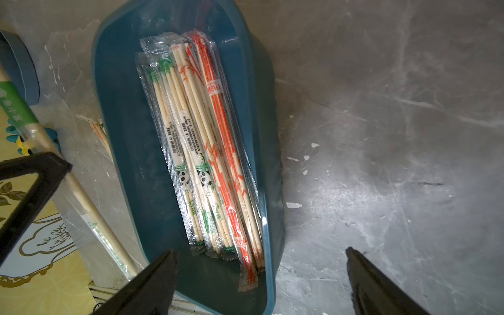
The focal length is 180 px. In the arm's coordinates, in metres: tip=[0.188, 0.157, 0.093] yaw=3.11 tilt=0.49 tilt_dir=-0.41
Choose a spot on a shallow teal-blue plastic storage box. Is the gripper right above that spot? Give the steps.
Shallow teal-blue plastic storage box: pixel (207, 278)
Spot straight below the gripper: (271, 231)
Error right in the image ≈ -0.083 m
Error up in the image ≈ -0.101 m
Image right, in the arm's axes = (cos(yaw), sin(yaw)) = (cos(3.11), sin(3.11)) = (-1.000, 0.032)
Image up, in the arm's axes = (-sin(yaw), cos(yaw)) = (-0.032, -1.000)
Move = error right × image right + error up × image up = -0.083 × (-1.000, 0.032) + (-0.101) × (-0.032, -1.000) = (0.086, 0.098) m
Goal = tip + move = (0.188, 0.157) + (0.086, 0.098) = (0.274, 0.255) m
Distance to move = √(0.086² + 0.098²) = 0.130 m
Lined up (within 0.02 m)? 0.130 ≥ 0.02, so no
